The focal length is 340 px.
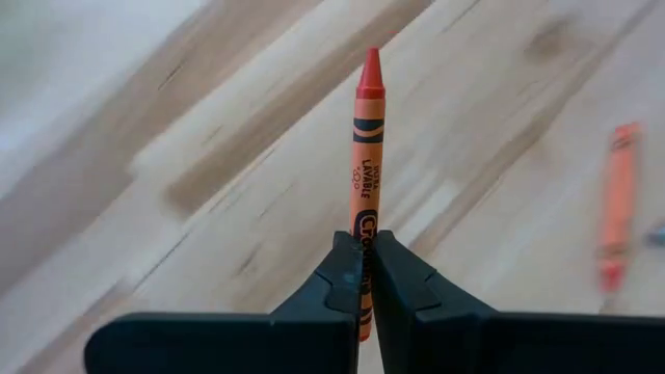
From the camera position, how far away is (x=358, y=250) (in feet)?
0.289

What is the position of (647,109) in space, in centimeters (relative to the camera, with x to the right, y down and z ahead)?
(18.4, -4.7, 19.5)

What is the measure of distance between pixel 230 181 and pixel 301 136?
44 millimetres

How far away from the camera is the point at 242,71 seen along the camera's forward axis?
184 mm

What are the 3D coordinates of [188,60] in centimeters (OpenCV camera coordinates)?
(-8.0, -7.1, 18.3)

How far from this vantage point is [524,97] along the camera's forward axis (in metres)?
0.192

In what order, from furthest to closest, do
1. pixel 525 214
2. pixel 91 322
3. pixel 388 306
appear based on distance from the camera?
pixel 525 214, pixel 91 322, pixel 388 306

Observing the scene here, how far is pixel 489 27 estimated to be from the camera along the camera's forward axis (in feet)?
0.649

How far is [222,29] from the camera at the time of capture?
187 millimetres

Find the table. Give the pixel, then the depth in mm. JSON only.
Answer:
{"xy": [208, 124], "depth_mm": 178}

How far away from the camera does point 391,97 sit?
0.187 metres

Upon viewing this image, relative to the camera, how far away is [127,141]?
174 millimetres

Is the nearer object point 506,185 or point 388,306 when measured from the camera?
point 388,306

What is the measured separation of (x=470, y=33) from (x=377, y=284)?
175 millimetres

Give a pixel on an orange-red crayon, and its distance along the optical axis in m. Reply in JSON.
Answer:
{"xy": [366, 156], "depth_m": 0.092}

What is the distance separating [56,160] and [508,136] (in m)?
0.241

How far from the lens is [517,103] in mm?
191

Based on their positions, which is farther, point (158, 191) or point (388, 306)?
point (158, 191)

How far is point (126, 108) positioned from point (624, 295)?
0.283m
